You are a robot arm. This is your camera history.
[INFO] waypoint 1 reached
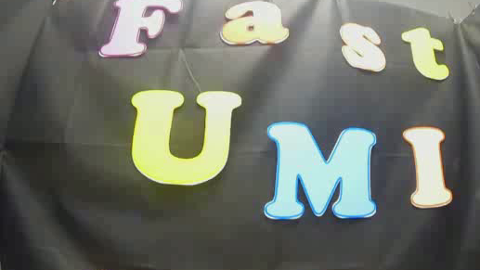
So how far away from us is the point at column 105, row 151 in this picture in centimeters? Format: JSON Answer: {"answer_cm": 77.1}
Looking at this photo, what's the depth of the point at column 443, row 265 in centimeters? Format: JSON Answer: {"answer_cm": 69.2}
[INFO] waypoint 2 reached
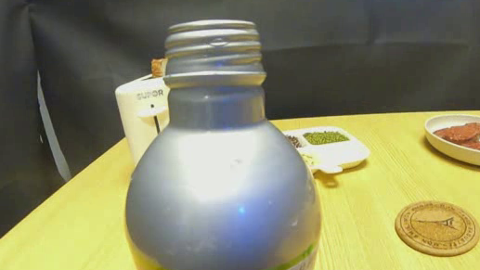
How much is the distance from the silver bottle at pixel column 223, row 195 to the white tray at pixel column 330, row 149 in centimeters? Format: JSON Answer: {"answer_cm": 37.7}
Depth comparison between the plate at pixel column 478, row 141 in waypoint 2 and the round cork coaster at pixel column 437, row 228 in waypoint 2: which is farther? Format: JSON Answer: {"answer": "plate"}
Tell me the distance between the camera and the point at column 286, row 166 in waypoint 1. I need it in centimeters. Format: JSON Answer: {"answer_cm": 77.5}
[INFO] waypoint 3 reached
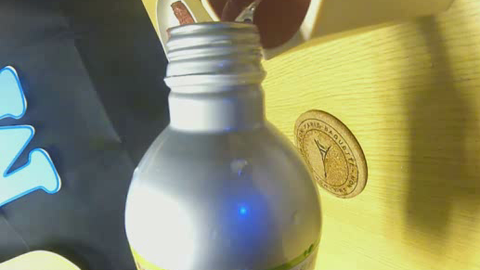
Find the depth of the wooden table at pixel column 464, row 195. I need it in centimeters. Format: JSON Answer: {"answer_cm": 15.4}
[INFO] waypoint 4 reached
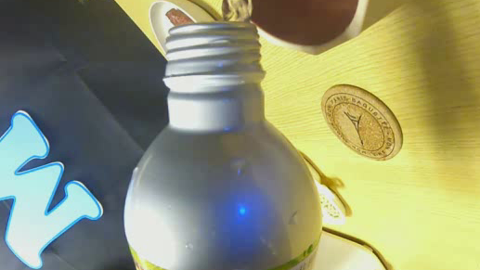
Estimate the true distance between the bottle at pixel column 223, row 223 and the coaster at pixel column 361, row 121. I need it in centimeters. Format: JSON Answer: {"answer_cm": 25.1}
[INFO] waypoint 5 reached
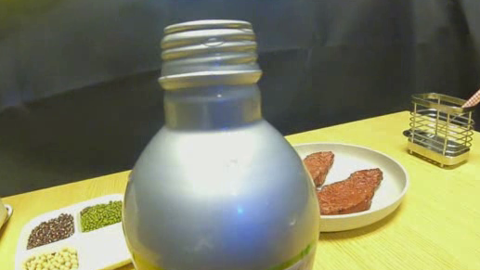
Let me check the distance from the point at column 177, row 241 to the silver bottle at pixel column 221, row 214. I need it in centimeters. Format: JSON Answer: {"answer_cm": 1.4}
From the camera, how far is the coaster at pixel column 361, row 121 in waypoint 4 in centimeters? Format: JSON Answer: {"answer_cm": 28.6}
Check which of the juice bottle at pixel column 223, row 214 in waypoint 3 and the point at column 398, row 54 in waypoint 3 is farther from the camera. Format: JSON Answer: {"answer": "point at column 398, row 54 in waypoint 3"}
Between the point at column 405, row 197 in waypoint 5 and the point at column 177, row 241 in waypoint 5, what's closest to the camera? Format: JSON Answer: {"answer": "point at column 177, row 241 in waypoint 5"}
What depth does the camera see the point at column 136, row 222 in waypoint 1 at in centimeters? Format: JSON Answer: {"answer_cm": 71.7}
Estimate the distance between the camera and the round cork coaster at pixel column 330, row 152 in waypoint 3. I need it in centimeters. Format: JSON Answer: {"answer_cm": 26.2}
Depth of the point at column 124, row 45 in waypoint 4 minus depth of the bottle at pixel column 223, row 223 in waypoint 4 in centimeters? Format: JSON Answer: {"answer_cm": 58.1}
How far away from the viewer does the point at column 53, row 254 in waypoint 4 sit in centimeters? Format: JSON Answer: {"answer_cm": 56.4}
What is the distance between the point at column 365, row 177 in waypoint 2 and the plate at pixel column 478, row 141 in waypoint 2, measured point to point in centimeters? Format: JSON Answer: {"answer_cm": 22.3}
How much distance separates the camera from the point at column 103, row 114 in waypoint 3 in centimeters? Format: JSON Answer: {"answer_cm": 61.1}
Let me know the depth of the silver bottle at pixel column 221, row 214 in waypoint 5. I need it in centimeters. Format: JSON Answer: {"answer_cm": 7.1}
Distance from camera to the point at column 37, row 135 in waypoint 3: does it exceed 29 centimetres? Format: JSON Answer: {"answer": true}
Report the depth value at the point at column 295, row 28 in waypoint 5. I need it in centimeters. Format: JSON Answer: {"answer_cm": 58.1}
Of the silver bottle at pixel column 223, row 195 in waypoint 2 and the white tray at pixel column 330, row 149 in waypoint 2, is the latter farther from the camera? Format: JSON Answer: {"answer": true}
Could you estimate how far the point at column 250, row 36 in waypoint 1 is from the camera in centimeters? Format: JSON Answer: {"answer_cm": 90.7}
